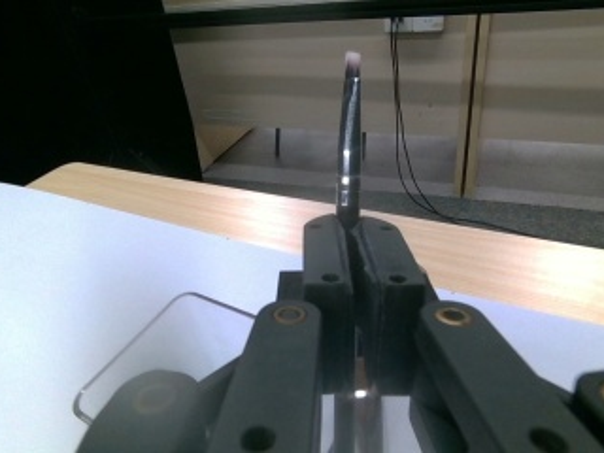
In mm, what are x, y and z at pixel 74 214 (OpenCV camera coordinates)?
(-247, -13, 450)

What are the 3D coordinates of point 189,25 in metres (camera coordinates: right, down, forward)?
(-0.295, -0.531, 1.085)

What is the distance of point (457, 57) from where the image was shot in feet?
3.983

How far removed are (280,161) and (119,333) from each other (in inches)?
65.21

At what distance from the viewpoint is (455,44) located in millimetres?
1195

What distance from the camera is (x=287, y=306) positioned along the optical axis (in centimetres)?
7.5

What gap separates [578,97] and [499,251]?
1098 millimetres

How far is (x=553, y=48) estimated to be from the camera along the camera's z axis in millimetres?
1106

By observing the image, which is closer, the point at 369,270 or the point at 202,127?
the point at 369,270

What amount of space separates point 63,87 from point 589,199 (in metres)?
1.660

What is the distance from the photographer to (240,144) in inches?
83.59

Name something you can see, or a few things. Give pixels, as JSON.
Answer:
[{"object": "thin dark brush", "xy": [348, 142]}]

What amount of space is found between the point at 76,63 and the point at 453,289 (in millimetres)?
1147

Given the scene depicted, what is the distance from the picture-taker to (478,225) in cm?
140.6

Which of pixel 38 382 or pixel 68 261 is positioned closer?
pixel 38 382

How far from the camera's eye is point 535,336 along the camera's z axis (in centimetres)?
24.8

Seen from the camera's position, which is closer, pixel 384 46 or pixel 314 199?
pixel 384 46

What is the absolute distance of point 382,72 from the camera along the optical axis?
4.322 ft
